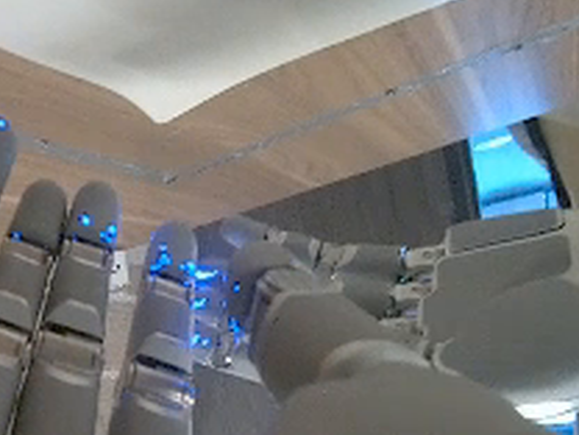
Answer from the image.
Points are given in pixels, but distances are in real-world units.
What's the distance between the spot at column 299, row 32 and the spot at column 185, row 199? Approx. 12.7 inches
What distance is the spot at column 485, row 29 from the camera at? Approx. 18.6 inches
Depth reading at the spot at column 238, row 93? Approx. 17.6 inches
